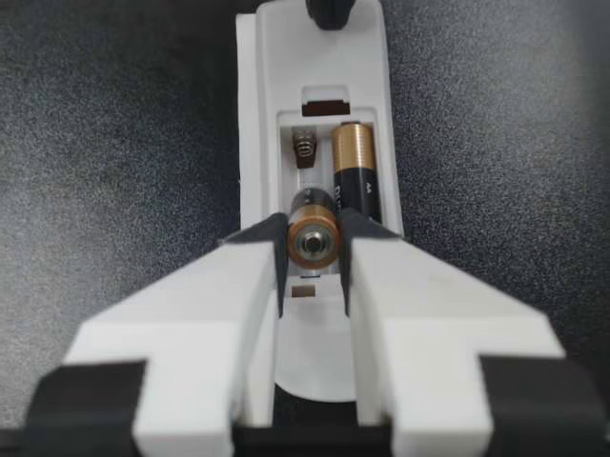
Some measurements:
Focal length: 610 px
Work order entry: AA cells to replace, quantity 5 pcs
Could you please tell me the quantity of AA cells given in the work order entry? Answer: 5 pcs
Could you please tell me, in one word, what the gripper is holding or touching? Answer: Battery
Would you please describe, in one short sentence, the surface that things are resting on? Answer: Things are resting on a dark, speckled surface.
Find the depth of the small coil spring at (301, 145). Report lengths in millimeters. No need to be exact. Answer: ~203 mm.
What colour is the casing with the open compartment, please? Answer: White
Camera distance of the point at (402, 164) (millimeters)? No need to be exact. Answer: ~219 mm.
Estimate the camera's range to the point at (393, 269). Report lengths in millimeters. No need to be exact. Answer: ~86 mm.
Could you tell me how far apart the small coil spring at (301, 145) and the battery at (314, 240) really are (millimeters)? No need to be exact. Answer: ~81 mm.
